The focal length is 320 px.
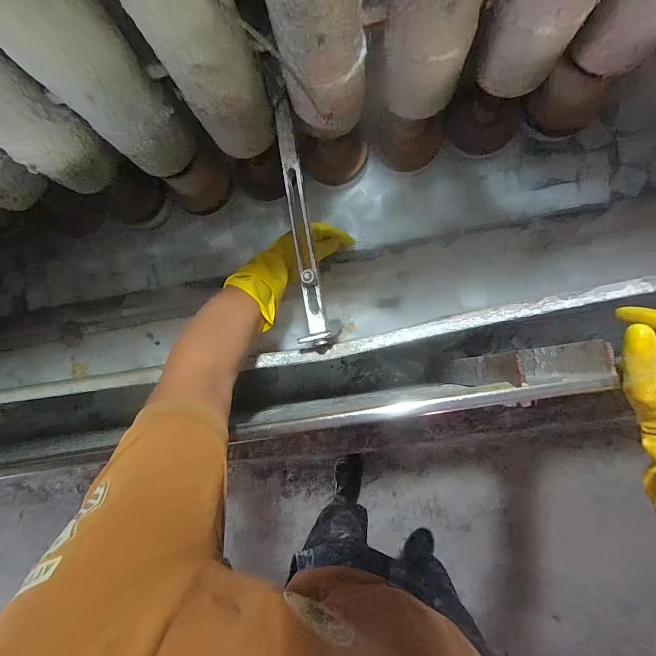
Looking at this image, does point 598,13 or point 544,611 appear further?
point 544,611

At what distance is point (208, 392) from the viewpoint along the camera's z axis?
0.313 m

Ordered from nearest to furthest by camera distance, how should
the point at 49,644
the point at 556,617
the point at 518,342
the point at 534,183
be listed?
the point at 49,644
the point at 534,183
the point at 518,342
the point at 556,617

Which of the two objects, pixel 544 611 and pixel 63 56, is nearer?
pixel 63 56

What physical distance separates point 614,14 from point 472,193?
9.73 inches

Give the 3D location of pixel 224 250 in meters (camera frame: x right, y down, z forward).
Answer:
(-0.208, -0.156, 0.637)

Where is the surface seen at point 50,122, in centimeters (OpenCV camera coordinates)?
(-34.6, -25.6, 39.5)

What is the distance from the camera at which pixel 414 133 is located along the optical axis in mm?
549

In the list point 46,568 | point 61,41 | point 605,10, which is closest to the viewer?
point 46,568

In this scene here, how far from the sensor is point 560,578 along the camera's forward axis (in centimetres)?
109.1

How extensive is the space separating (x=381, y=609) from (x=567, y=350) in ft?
1.222

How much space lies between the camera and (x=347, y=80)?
1.260 ft

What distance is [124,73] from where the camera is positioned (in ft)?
1.136

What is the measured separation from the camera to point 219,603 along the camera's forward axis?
0.202 m

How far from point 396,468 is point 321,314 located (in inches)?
37.97

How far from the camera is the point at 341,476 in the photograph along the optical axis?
46.45 inches

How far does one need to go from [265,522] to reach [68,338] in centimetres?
98.0

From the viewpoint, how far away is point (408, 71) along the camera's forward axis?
1.292 ft

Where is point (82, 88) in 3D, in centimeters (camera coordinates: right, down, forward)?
(-26.1, -25.5, 33.7)

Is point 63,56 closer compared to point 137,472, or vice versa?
point 137,472

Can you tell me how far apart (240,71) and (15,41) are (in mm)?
200

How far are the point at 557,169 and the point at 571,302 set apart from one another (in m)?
0.285

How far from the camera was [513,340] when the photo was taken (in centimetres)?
80.6
